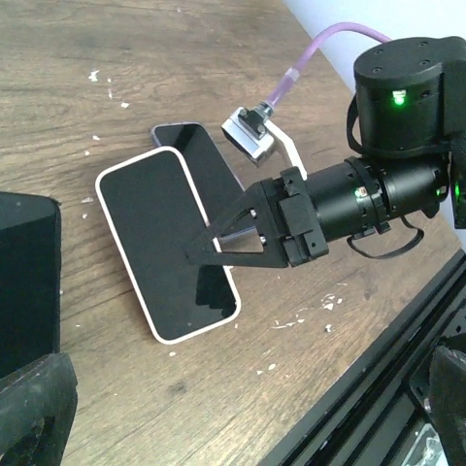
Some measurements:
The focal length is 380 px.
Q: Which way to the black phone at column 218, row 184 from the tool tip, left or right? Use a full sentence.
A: The lateral correction needed for the black phone at column 218, row 184 is to the left.
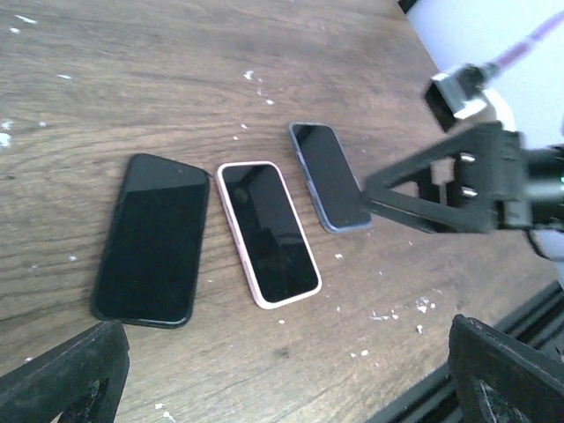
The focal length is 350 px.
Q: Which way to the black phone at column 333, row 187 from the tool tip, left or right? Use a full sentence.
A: The lateral correction needed for the black phone at column 333, row 187 is to the right.
